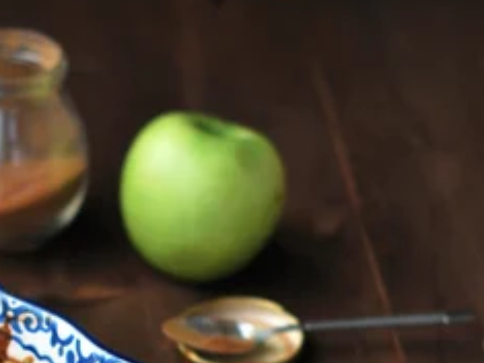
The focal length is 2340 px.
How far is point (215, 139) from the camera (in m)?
1.028
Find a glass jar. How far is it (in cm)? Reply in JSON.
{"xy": [9, 141], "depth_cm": 104.1}
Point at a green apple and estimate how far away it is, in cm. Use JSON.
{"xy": [200, 194], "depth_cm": 102.5}
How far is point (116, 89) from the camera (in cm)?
118.8
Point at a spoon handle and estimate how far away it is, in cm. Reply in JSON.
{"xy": [388, 320], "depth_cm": 102.6}
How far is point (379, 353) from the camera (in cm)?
102.0
